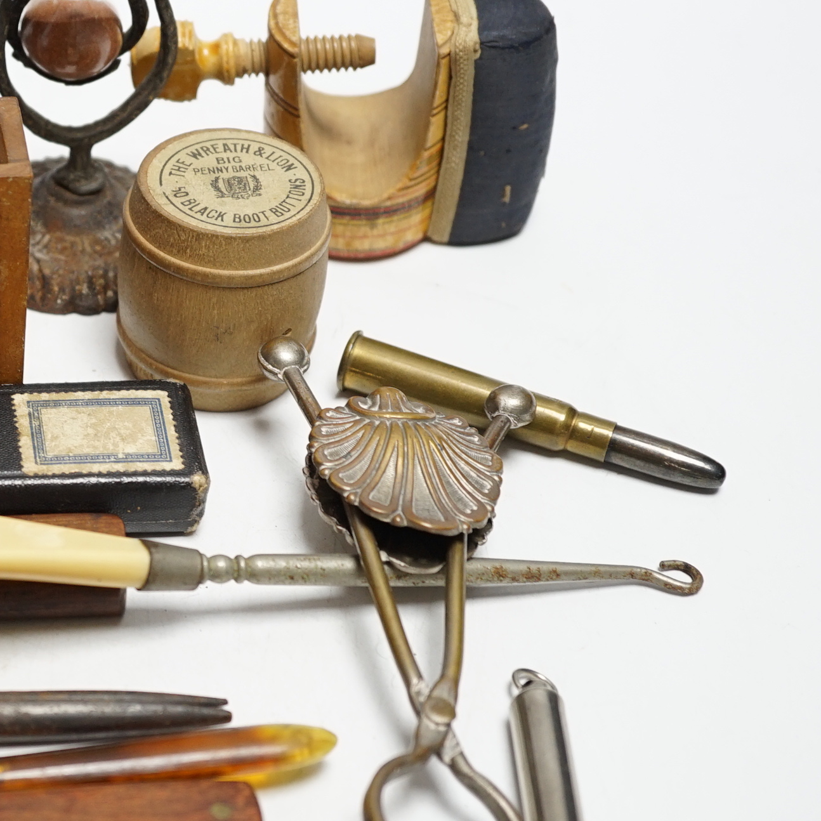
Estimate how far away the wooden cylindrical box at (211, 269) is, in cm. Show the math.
Edges: (223, 129), (223, 411)
True span ≈ 5.3 cm
Apparent span = 411 - 129 = 282 px
Focal length ≈ 2750 px
Distance from the camera = focal length * true span / apparent span = 2750 * 5.3 / 282 = 51.7 cm
